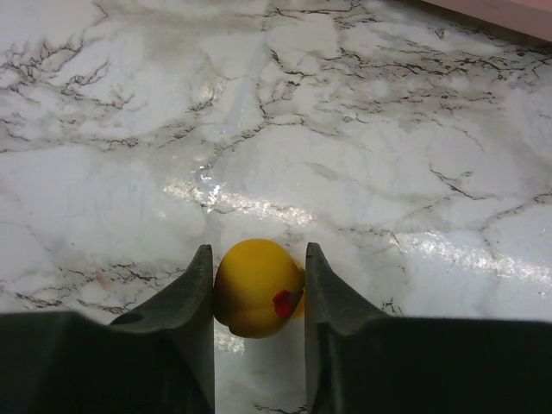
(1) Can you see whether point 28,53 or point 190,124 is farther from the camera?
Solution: point 28,53
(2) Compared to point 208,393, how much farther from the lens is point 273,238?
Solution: 10.0cm
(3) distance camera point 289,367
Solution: 16.4cm
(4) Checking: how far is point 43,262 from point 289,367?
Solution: 15.3cm
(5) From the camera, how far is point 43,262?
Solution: 19.6cm
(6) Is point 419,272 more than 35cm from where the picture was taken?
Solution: no
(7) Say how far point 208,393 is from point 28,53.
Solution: 26.0cm
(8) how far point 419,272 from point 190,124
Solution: 14.8cm
